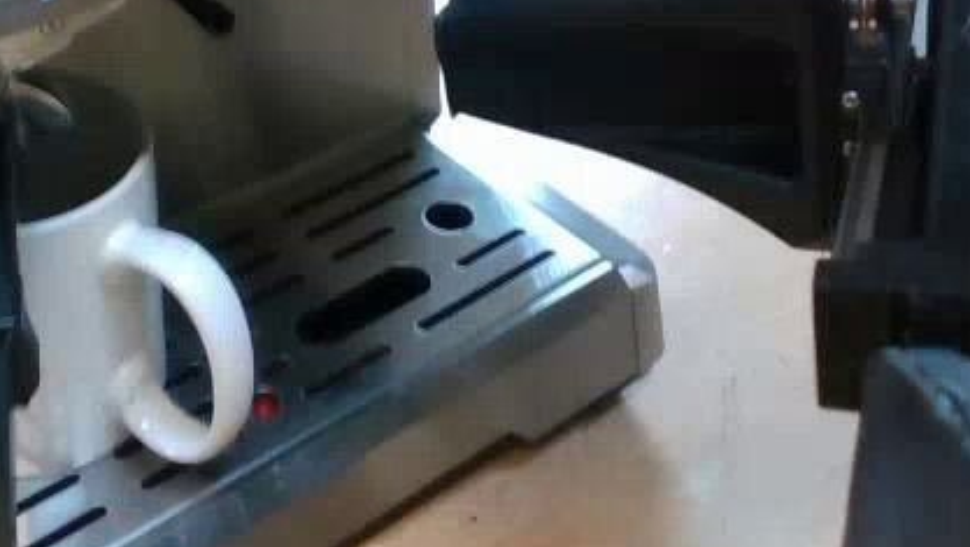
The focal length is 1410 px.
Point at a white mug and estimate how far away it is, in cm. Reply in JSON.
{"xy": [94, 252], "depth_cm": 37.9}
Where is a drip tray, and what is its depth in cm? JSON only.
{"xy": [436, 322], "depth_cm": 47.8}
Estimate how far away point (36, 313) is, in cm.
38.2
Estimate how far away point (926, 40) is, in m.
0.199
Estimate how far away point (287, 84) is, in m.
0.518
